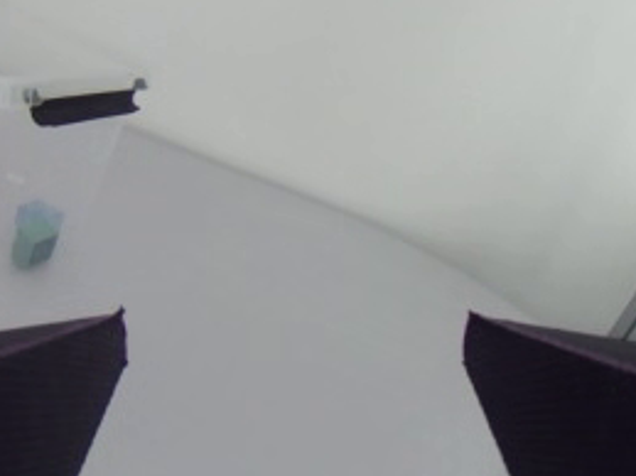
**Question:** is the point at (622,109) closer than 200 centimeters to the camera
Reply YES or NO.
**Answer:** YES

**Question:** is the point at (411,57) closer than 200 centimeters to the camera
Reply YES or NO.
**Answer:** YES

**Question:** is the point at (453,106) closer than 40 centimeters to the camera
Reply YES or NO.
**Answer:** NO

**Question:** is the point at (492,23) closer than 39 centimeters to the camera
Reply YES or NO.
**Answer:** NO

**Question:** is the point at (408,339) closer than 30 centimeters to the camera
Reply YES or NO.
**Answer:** NO

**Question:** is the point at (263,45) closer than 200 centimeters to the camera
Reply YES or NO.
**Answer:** YES

